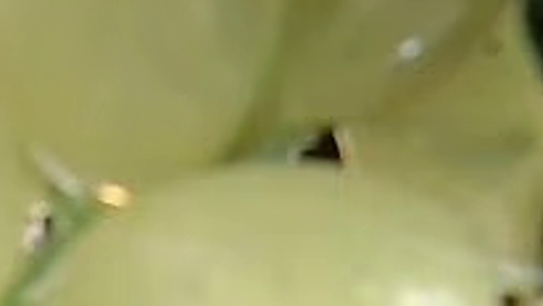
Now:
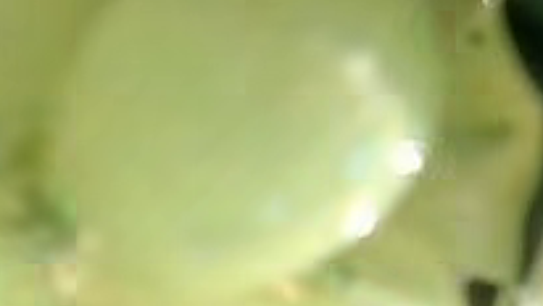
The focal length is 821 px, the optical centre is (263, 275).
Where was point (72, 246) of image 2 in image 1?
moved
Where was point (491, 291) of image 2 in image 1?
on the gripper
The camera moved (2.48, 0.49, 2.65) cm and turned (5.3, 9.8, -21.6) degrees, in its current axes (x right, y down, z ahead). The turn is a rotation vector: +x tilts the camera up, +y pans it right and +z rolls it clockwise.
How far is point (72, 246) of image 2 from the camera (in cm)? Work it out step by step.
Same point in image 1: it moved, so can't triangulate
Depth ≈ 8.4 cm
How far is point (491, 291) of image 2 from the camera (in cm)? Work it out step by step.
Same point in image 1: it moves with the camera, so can't triangulate
Depth ≈ 8.5 cm
